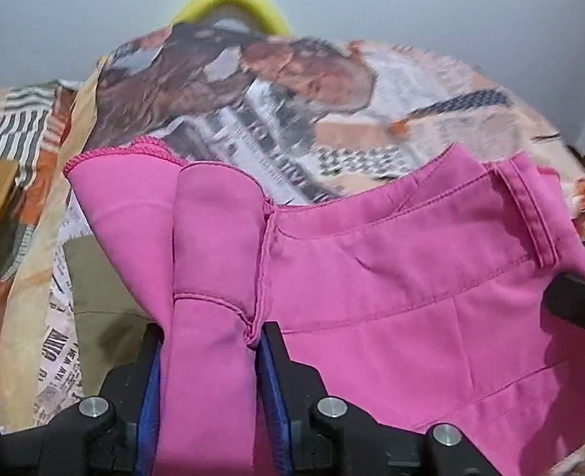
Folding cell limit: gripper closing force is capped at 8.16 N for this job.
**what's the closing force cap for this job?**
8.16 N

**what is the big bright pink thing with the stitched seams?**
a garment, probably pants

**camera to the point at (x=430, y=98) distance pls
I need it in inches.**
21.0

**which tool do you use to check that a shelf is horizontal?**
a spirit level

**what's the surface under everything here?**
a multicolored patterned cloth

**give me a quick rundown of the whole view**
A bright pink stitched garment fills most of the view, bunched up near the black gripper parts at the bottom. Behind it is a patterned cloth in orange, brown, white and grey, with an olive green patch on the left. A yellow-green curved shape shows at the top edge.

